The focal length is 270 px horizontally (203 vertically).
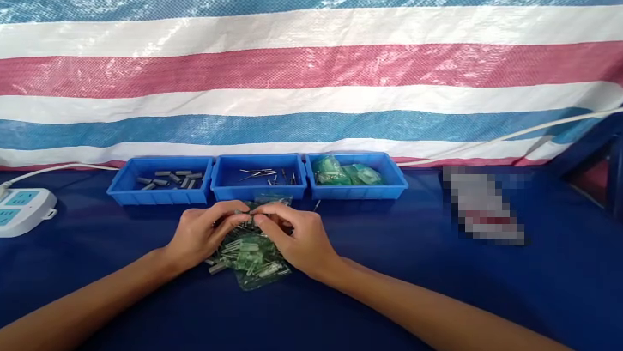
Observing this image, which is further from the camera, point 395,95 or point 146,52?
point 395,95

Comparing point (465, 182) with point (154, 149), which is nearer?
point (154, 149)

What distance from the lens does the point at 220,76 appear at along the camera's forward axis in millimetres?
321

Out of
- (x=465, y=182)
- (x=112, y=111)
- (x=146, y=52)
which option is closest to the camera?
(x=146, y=52)

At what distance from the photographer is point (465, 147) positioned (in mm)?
510

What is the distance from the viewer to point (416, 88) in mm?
386

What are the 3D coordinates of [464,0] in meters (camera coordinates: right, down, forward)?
(0.174, -0.259, 0.285)

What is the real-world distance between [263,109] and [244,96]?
0.038m

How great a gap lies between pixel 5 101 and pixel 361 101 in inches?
20.53

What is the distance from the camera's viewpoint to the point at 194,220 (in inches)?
12.07

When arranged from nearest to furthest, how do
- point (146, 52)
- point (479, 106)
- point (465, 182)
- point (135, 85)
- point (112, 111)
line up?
1. point (146, 52)
2. point (135, 85)
3. point (112, 111)
4. point (479, 106)
5. point (465, 182)

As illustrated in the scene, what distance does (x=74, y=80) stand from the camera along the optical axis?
0.956ft

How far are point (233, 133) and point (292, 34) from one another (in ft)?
0.699

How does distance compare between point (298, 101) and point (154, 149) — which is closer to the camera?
point (298, 101)

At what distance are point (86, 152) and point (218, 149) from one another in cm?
24.7

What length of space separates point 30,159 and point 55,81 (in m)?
0.252

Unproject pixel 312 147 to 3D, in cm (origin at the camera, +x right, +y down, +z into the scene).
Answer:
(0.0, -6.4, 46.5)

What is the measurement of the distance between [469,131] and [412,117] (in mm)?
106

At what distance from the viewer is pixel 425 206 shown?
0.623m

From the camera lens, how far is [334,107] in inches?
15.76

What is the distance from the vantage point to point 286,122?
411mm

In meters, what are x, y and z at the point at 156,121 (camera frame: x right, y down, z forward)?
(-0.247, -0.110, 0.383)

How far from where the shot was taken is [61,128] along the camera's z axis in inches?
14.14
